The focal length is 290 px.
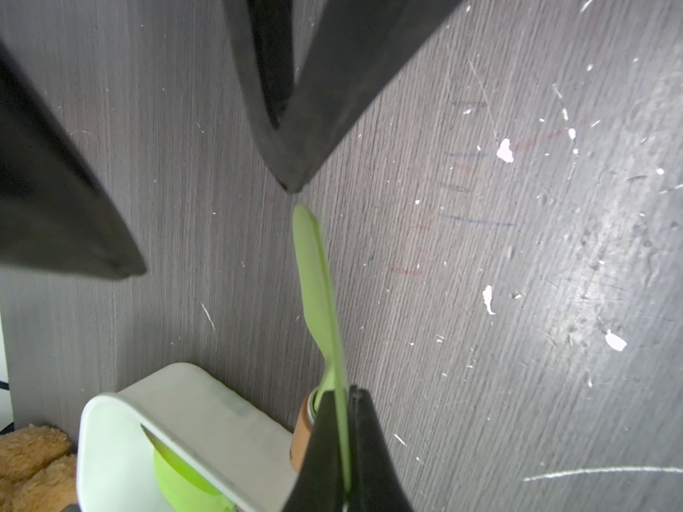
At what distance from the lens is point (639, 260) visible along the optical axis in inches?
5.38

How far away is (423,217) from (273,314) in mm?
125

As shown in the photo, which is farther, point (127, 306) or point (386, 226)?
point (127, 306)

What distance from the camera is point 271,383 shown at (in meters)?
0.229

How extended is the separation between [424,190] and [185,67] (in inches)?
7.39

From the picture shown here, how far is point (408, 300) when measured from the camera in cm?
17.8

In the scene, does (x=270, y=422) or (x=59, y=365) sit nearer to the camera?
(x=270, y=422)

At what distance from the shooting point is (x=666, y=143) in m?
0.125

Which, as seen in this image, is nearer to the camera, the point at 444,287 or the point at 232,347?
the point at 444,287

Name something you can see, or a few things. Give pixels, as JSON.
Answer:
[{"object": "lime-green blade", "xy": [316, 274]}]

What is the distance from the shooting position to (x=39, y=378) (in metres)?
0.360

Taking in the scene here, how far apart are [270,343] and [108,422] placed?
137 millimetres

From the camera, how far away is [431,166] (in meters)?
0.158

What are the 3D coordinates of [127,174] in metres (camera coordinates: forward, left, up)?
(0.239, 0.182, 0.065)

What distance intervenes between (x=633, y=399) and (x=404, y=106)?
185 millimetres

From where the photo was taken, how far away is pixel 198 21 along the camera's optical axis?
0.189 m

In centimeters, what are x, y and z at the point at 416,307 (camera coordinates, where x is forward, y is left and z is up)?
(17.7, -4.6, -2.9)

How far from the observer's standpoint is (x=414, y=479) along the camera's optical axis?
20.1cm
